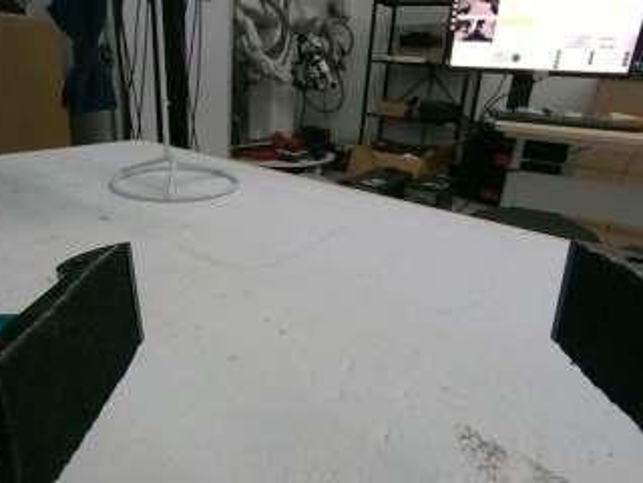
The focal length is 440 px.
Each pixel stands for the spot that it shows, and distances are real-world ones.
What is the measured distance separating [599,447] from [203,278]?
0.723 feet

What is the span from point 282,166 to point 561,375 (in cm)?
281.4

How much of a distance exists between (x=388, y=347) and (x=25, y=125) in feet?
6.483

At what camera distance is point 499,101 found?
2848 millimetres

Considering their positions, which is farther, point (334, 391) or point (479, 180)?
point (479, 180)

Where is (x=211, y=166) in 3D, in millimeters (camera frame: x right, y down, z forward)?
(-144, -99, 565)

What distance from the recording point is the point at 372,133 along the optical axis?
3.421 metres

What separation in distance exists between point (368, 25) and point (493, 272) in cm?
325.0

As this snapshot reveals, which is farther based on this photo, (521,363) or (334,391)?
(521,363)

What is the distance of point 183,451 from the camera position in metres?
0.156

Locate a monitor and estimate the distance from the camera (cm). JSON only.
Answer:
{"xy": [545, 35], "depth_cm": 150.0}

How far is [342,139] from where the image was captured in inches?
138.79

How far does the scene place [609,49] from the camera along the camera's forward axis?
146.6cm

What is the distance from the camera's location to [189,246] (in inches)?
12.82

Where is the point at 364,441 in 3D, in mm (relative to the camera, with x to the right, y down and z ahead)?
(16, 77, 169)

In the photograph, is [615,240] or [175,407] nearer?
[175,407]

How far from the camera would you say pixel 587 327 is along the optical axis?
8.5 cm

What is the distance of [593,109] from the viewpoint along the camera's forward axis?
6.959 feet
